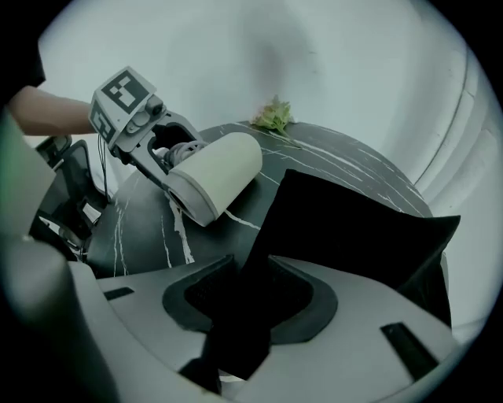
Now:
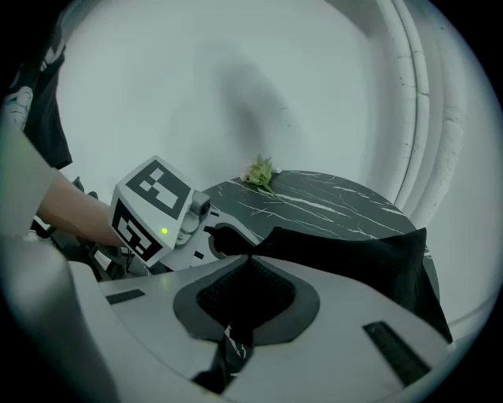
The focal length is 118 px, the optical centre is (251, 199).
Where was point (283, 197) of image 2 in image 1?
[301, 144]
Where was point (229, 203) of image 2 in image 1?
hidden
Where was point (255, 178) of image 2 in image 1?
[268, 120]
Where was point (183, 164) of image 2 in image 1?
[181, 98]
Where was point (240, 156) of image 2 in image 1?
[251, 94]
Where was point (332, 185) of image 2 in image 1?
[357, 147]
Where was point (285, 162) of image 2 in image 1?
[304, 113]
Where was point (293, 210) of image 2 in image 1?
[314, 158]
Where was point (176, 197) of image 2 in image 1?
moved
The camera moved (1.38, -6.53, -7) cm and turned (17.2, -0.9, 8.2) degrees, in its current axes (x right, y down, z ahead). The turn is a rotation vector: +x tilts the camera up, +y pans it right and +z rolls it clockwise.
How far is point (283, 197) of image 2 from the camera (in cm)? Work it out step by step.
In image 1: (301, 144)
Lens distortion: too large to triangulate
Depth by eye ≈ 37.5 cm
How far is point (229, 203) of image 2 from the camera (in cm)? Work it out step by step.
In image 1: hidden, so can't triangulate
Depth by eye ≈ 40.5 cm
